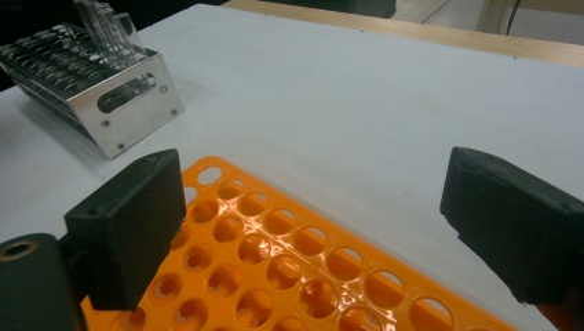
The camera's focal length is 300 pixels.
I'd like to know which is nearer the camera: the tubes at column 103, row 24 or the orange rack at column 276, row 262.
a) the orange rack
b) the tubes
a
Who is nearer to the camera, the metal rack at column 103, row 97 or the spot at pixel column 106, row 301?
a) the spot at pixel column 106, row 301
b) the metal rack at column 103, row 97
a
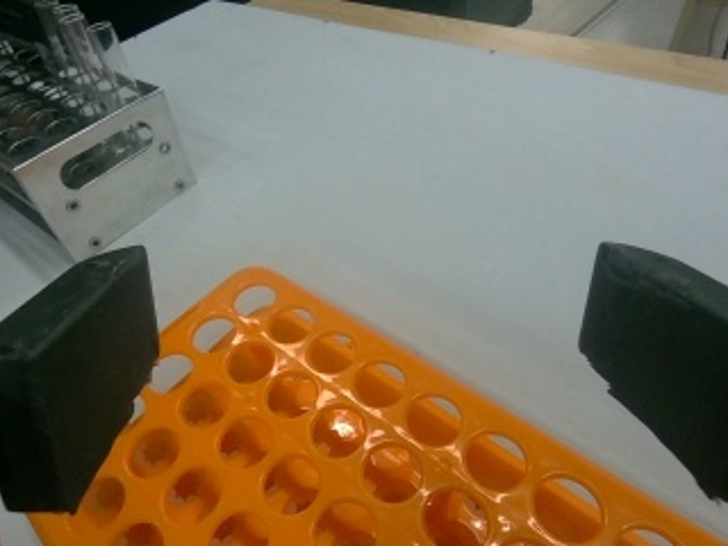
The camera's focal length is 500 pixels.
I'd like to know which is nearer the camera: the orange rack at column 331, row 433 or the spot at pixel column 108, row 367.
a) the spot at pixel column 108, row 367
b) the orange rack at column 331, row 433
a
Who is nearer to the camera, the spot at pixel column 137, row 60 or the spot at pixel column 228, row 494?
a) the spot at pixel column 228, row 494
b) the spot at pixel column 137, row 60
a
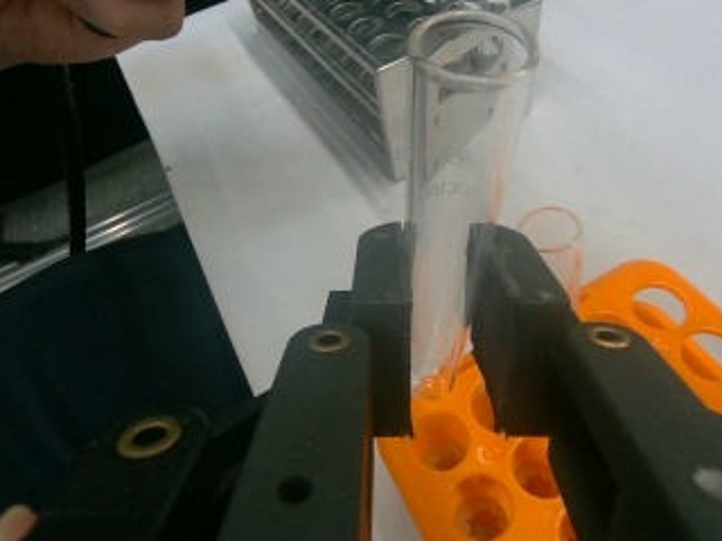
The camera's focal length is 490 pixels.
I'd like to know which is nearer the camera: the spot at pixel column 474, row 309 or the spot at pixel column 495, row 501.
a) the spot at pixel column 474, row 309
b) the spot at pixel column 495, row 501
a
